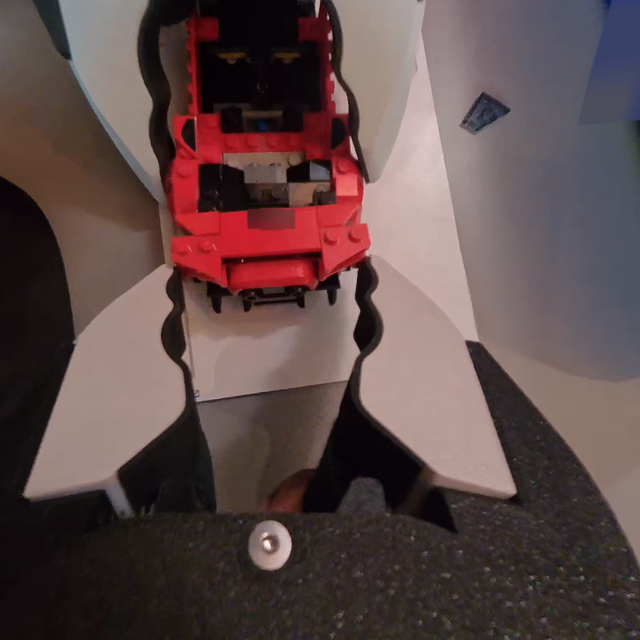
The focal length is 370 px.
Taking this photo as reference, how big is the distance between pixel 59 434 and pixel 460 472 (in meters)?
0.072

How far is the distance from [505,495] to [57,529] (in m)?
0.070

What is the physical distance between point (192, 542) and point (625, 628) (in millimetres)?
55

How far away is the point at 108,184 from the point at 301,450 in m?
0.142

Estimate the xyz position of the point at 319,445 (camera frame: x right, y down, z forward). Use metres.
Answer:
(-0.002, 0.053, 0.162)

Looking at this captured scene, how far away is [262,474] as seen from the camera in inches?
6.21

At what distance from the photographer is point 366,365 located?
0.279ft

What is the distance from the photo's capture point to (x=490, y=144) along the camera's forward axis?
175mm

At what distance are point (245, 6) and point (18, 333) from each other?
15.7 cm

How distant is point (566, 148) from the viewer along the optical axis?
7.11 inches

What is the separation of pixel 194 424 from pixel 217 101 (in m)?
0.130

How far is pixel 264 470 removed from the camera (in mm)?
158

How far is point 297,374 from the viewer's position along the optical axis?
159mm

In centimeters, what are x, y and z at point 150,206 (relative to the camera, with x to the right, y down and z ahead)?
(-7.5, -5.0, 14.8)

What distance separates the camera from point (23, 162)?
138 mm

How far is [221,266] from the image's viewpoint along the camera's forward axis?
0.115 m

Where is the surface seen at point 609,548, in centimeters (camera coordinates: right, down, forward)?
(4.0, 3.2, 6.1)

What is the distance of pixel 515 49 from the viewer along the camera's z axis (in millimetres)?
176
